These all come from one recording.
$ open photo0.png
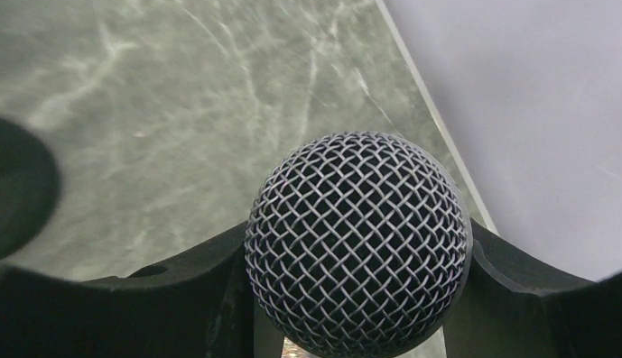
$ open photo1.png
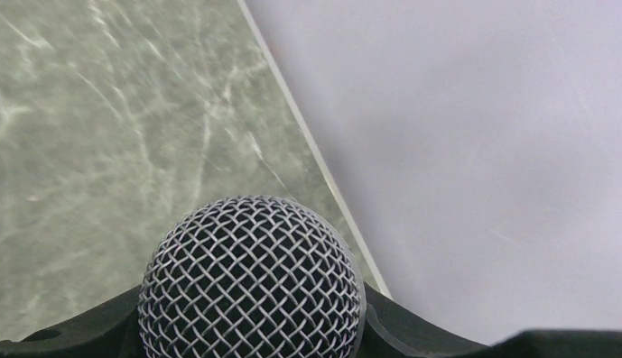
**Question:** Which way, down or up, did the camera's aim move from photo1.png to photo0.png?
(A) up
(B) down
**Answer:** B

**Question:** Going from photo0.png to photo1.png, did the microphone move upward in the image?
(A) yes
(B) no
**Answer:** B

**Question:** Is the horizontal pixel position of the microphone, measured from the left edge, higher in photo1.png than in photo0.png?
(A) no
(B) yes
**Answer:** A

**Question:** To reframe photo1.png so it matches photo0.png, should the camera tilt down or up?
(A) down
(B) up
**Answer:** A

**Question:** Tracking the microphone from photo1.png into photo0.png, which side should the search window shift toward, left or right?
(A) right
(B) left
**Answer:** A

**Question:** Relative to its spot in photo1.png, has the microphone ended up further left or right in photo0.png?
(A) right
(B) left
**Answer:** A

